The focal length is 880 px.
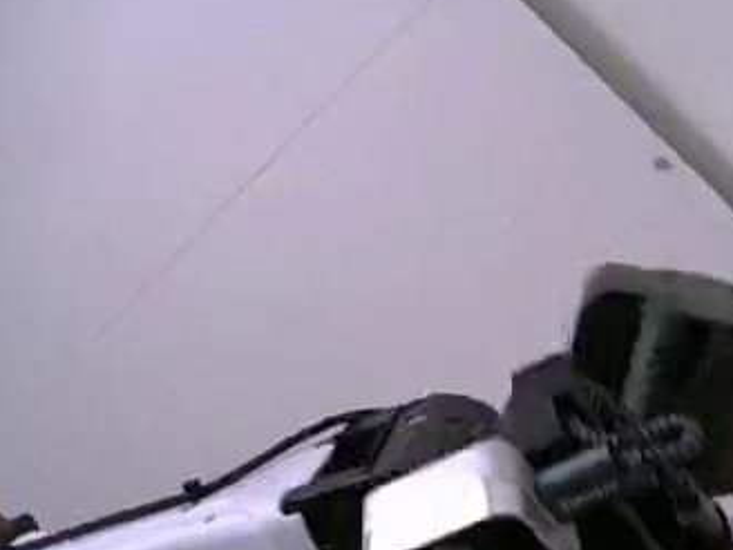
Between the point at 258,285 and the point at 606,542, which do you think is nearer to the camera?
the point at 606,542

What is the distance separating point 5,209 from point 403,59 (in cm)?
44.3

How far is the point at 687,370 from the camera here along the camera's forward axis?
25.6 centimetres

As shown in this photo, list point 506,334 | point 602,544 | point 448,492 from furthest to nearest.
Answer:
point 506,334, point 602,544, point 448,492

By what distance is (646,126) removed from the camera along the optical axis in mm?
931

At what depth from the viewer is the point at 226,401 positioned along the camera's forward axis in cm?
93.0

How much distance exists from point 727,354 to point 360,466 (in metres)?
0.127

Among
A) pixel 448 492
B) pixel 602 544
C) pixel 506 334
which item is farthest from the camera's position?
pixel 506 334

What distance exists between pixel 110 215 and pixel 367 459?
2.274 feet

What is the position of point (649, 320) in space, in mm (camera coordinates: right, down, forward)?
(86, 14, 260)

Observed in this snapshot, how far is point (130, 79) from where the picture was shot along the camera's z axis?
0.933 meters

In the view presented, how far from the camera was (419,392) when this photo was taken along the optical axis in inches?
36.49

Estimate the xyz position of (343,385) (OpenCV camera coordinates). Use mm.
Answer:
(-23, 117, 929)

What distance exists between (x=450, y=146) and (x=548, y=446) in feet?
2.488

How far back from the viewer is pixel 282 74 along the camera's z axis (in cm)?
93.2

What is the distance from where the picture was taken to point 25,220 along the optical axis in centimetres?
93.4

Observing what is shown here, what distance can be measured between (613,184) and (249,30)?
0.420 metres

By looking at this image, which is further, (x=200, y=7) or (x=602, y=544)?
(x=200, y=7)

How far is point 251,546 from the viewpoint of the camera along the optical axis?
306mm

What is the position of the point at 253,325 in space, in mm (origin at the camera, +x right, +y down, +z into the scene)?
(-117, 53, 931)

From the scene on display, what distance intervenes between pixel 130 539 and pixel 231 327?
60.1cm

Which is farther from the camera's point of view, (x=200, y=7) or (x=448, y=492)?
(x=200, y=7)

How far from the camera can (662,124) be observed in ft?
3.069
